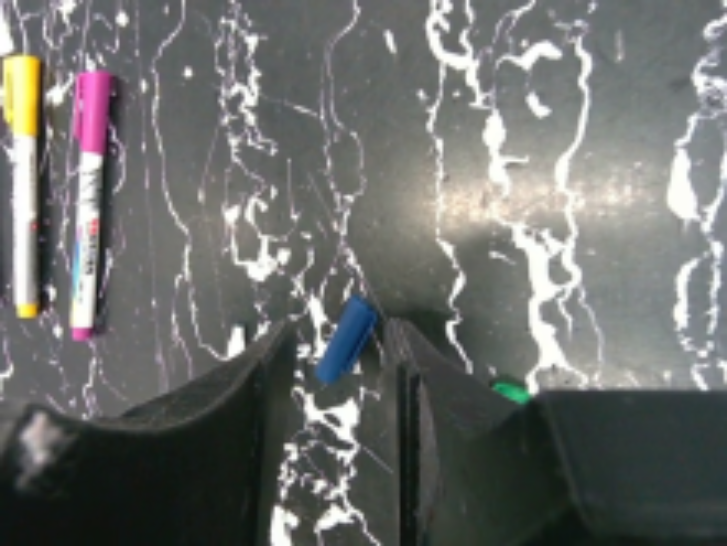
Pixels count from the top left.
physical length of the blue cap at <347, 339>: 4.2cm
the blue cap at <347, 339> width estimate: 1.5cm
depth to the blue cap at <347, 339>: 20.0cm
